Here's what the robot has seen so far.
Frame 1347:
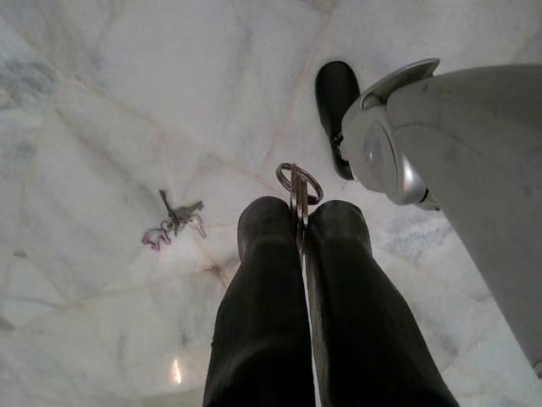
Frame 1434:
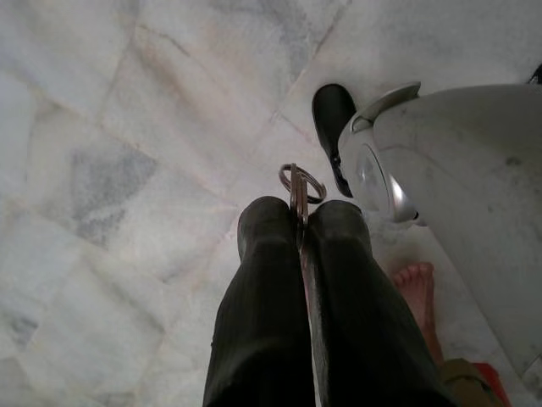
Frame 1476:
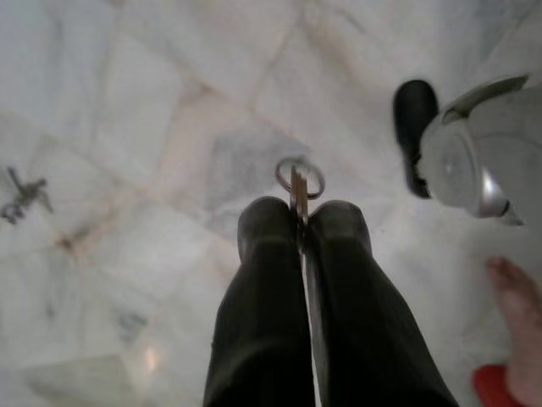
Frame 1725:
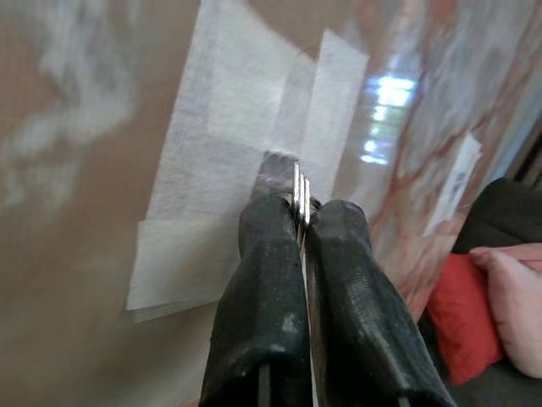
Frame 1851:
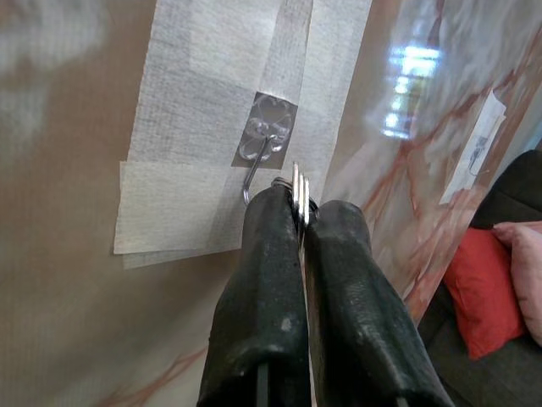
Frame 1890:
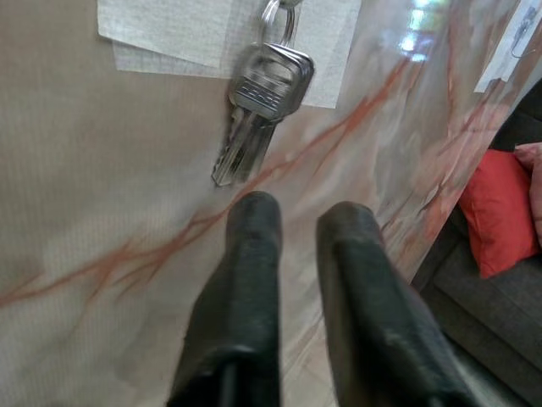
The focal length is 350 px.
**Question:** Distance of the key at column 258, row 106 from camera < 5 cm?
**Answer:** no

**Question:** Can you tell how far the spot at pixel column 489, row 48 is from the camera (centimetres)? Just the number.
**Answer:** 27.8

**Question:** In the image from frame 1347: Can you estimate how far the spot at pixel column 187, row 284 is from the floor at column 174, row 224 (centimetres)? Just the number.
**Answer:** 14.8

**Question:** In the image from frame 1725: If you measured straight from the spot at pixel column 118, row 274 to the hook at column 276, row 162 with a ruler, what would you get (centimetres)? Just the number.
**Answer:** 6.7

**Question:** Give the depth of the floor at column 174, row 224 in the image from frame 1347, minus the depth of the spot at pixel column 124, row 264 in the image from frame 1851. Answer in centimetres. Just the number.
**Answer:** 59.1

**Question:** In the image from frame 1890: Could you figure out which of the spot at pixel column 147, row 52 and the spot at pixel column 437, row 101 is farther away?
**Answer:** spot at pixel column 437, row 101

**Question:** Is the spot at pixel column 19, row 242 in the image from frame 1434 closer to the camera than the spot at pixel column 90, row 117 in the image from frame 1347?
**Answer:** no

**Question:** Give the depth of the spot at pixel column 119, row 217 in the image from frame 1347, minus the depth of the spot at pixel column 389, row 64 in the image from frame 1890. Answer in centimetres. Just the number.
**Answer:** 53.9

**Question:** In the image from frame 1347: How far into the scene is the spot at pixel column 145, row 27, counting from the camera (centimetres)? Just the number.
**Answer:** 59.0

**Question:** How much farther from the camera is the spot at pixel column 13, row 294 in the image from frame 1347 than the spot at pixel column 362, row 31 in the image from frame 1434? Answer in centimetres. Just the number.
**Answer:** 30.6

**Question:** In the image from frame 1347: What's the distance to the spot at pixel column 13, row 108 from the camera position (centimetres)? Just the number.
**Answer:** 67.7

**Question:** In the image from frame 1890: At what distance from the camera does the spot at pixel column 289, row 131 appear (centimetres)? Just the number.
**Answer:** 15.4

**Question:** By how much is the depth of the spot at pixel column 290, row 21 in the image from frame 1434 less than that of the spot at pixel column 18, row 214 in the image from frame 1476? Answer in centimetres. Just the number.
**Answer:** 20.6

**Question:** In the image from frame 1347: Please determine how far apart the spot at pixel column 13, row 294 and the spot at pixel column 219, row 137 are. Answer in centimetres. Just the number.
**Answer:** 68.3

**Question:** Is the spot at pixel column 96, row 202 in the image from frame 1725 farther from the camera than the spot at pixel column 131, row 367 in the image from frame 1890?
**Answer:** no

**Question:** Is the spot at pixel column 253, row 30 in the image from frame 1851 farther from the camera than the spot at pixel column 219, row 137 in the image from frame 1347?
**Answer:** no

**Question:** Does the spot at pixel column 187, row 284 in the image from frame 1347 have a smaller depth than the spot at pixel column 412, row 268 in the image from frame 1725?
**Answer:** no

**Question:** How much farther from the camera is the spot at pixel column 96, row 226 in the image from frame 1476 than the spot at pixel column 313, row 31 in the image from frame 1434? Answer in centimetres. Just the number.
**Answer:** 17.5

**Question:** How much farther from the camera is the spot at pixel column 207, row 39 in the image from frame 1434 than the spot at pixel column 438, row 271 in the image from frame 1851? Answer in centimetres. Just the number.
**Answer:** 11.8

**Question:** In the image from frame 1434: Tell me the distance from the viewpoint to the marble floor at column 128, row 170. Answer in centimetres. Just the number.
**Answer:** 68.7

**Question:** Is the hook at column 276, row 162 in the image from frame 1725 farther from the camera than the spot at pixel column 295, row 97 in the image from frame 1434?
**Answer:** no

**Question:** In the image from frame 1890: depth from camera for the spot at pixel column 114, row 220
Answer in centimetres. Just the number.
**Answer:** 11.4

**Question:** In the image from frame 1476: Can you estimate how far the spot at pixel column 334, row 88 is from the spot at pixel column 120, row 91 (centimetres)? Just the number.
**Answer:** 38.9

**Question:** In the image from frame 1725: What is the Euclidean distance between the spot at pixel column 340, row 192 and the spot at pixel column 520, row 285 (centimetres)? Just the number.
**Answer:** 97.3

